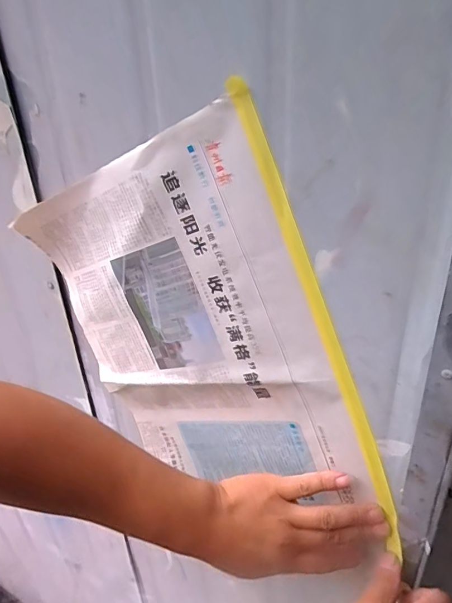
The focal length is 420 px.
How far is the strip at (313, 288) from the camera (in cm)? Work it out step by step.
Edge pixels: (236, 75), (402, 558)
Physical size ≈ 39.5 cm
Size in the image = √((402 − 236)² + (558 − 75)²) = 511 px
Depth = focal length × physical size / size in the image = 420 × 39.5 / 511 = 32.5 cm
